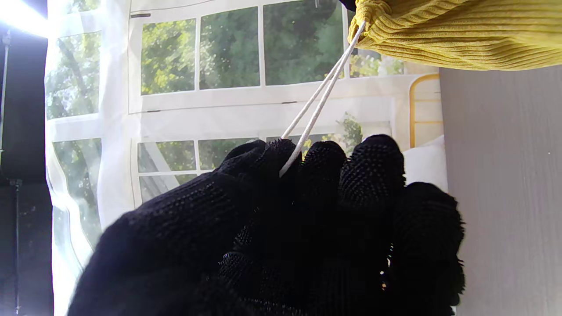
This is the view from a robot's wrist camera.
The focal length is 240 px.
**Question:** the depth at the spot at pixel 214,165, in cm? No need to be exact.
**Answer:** Approximately 65 cm.

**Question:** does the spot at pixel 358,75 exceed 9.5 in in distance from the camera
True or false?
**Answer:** true

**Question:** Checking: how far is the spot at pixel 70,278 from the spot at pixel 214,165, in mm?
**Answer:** It comes to 568 mm.

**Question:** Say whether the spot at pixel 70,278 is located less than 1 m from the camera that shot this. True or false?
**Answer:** true

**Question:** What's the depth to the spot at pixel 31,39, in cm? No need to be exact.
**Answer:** 163 cm, roughly.

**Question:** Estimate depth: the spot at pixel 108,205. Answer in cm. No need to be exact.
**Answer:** The camera is 68 cm from the spot at pixel 108,205.

